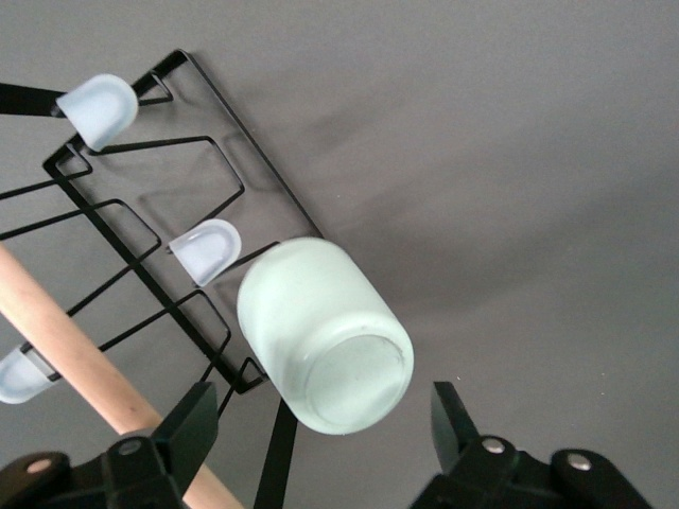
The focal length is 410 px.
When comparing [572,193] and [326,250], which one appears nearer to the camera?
[326,250]

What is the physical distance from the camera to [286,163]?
0.30 meters

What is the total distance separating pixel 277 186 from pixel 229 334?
0.13 metres

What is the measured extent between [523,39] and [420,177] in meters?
0.11

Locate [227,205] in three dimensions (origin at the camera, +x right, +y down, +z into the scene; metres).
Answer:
(-0.084, -0.038, 0.302)

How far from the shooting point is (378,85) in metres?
0.28

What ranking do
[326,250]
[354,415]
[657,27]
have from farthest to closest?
[657,27] > [326,250] > [354,415]

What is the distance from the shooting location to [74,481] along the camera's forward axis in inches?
4.00

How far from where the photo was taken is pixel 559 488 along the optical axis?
96mm

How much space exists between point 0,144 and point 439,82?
0.31 meters

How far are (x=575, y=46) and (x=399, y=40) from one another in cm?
12.1

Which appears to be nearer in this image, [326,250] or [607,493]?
[607,493]

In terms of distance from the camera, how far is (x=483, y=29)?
0.28m

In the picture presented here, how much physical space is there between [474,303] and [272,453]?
0.648 feet

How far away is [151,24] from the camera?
27.1 centimetres

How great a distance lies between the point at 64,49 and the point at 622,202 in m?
0.41

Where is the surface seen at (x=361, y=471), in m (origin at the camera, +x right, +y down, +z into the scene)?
(0.017, 0.195, 0.370)

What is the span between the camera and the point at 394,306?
0.33m

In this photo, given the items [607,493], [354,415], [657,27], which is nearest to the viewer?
[607,493]

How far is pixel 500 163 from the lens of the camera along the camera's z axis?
299mm

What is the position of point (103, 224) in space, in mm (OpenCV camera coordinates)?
(-177, -24, 303)

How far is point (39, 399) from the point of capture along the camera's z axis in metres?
0.34
